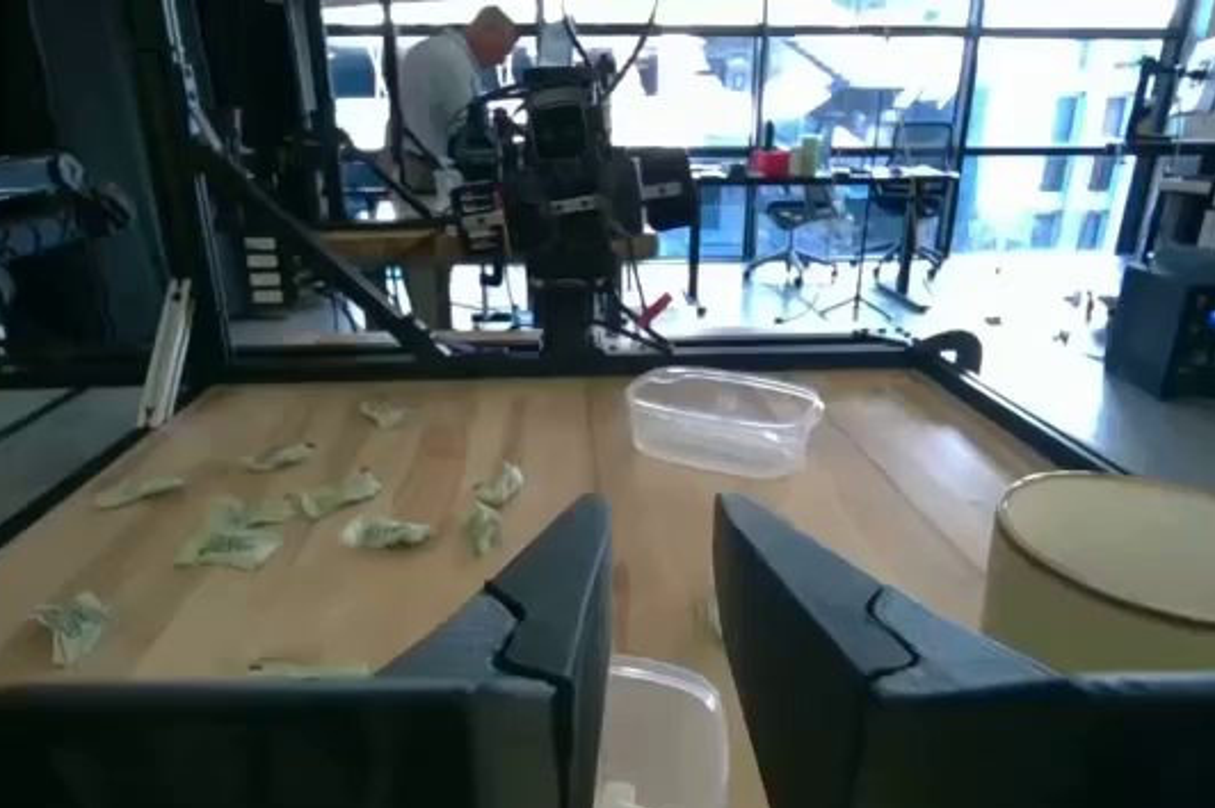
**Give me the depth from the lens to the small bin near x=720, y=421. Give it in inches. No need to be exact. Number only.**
22

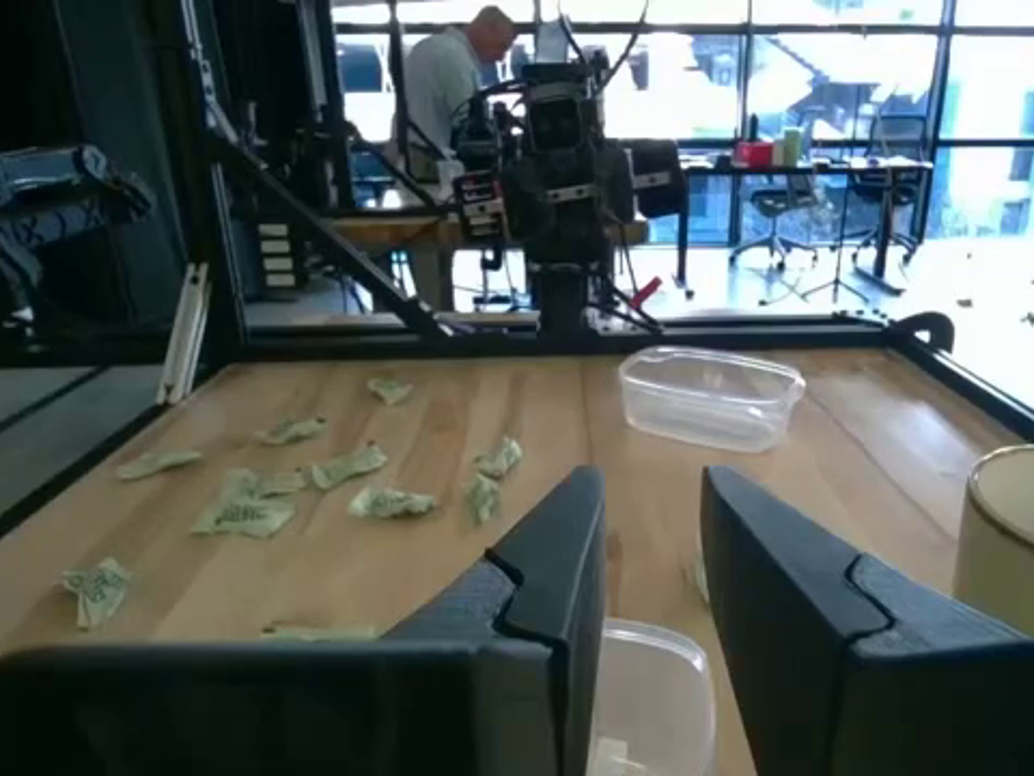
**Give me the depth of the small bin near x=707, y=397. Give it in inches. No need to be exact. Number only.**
22

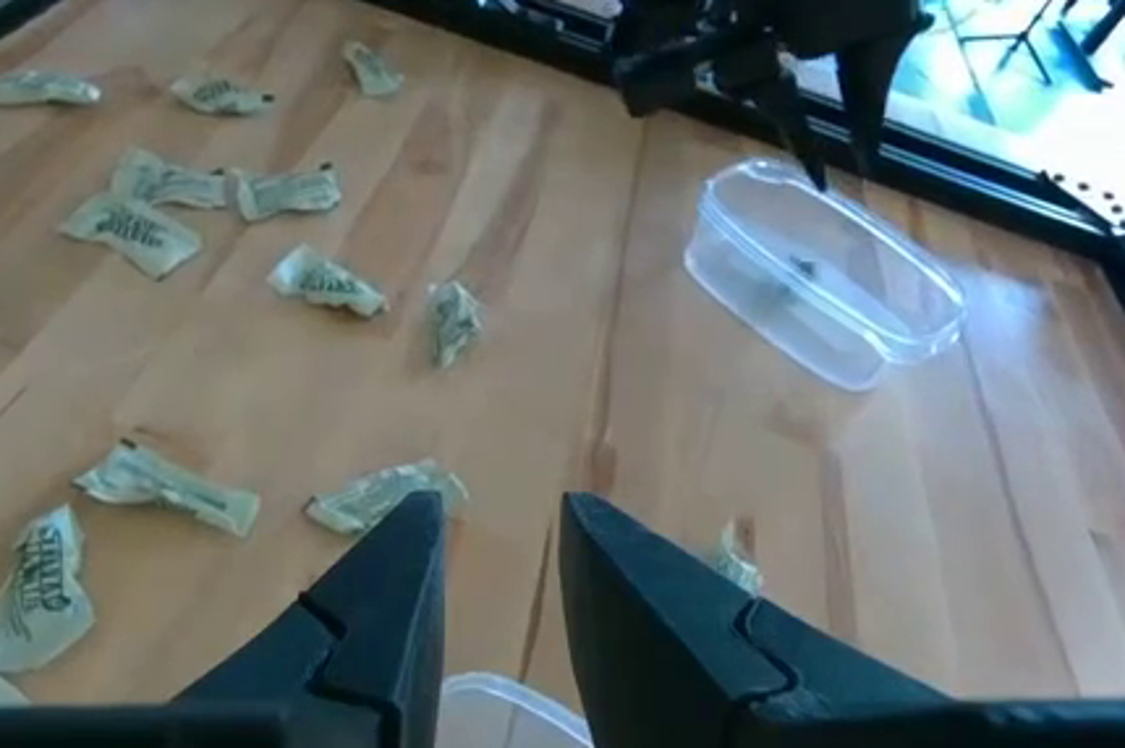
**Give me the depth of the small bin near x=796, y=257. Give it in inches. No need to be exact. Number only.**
18

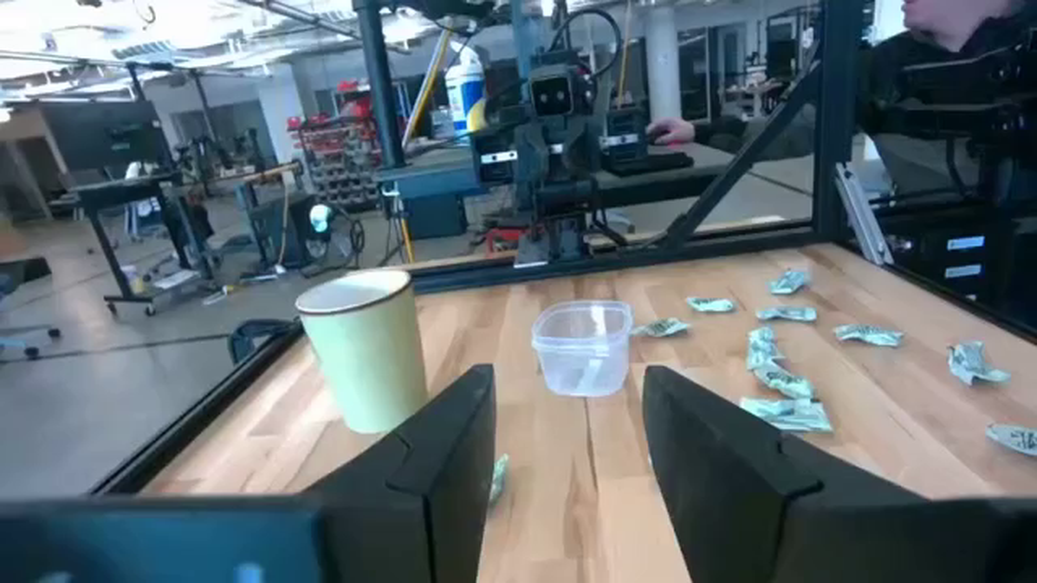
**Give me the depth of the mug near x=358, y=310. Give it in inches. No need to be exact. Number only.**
15

